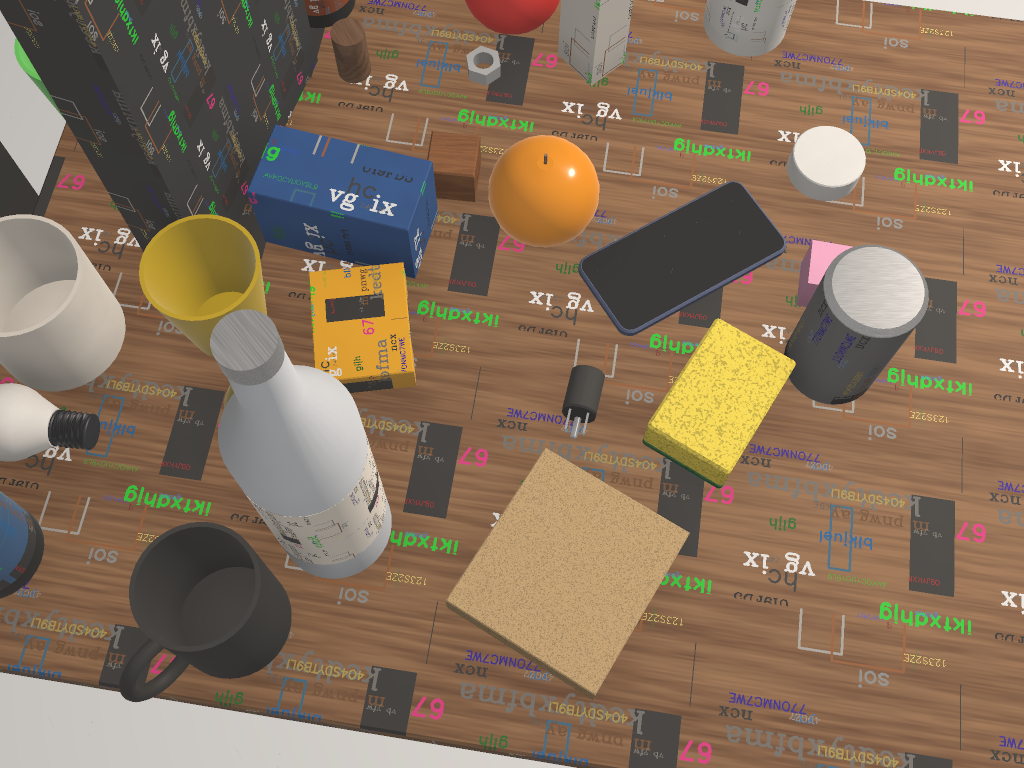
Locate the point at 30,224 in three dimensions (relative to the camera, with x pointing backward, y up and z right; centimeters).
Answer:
(-77.9, 10.8, -32.7)

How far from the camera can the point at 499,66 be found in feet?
3.01

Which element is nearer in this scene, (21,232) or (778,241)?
(21,232)

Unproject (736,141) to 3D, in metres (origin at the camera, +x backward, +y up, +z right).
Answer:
(-0.908, 0.192, 0.178)

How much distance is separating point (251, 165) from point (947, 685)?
0.61 m

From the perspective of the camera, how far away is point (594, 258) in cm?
85.8

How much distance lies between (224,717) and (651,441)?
36.47 inches

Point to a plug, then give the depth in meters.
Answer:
(582,397), 0.789 meters

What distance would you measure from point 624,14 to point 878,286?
12.02 inches

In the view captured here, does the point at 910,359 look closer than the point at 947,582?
No

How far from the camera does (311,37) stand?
90.7cm

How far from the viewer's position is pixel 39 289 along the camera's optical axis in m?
0.85

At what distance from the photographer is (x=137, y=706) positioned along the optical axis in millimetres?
1495

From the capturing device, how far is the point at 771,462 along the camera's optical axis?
805 mm

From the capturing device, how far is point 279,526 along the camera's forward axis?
0.66 m

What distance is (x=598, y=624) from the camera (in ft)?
2.42

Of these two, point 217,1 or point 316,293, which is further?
point 316,293

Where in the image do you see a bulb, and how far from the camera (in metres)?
[40,424], 0.769 metres

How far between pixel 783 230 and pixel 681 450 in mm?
212
